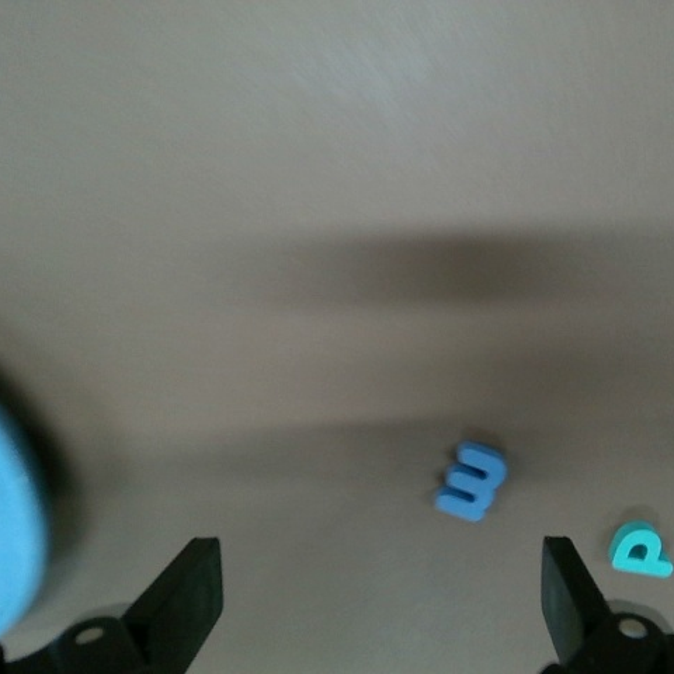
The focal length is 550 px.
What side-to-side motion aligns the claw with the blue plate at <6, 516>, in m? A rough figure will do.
0.19 m to the left.
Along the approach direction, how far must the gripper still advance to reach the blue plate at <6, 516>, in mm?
Roughly 95 mm.
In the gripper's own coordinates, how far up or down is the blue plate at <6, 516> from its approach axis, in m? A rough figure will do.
0.03 m down.
